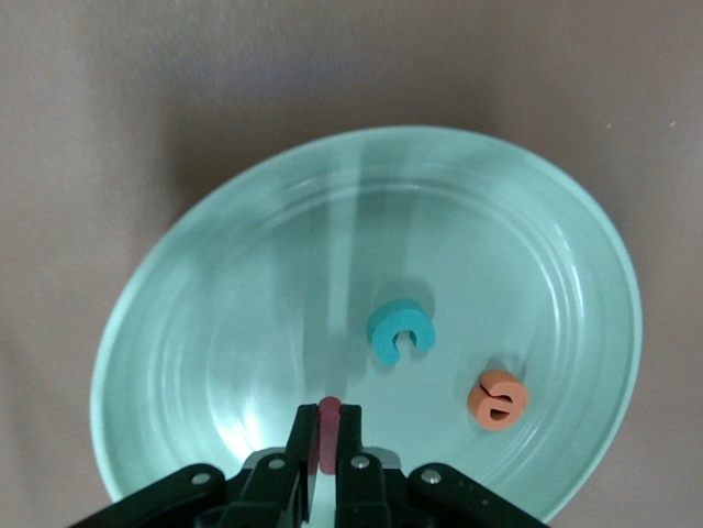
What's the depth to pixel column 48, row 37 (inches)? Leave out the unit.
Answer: 4.6
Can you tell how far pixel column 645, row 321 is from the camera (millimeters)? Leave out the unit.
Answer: 192
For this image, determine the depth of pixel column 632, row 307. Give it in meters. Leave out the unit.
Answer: 0.156
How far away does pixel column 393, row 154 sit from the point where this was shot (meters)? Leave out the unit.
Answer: 0.126
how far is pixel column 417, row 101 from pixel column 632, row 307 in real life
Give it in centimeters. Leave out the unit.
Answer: 10.8
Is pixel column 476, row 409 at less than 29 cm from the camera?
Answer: Yes
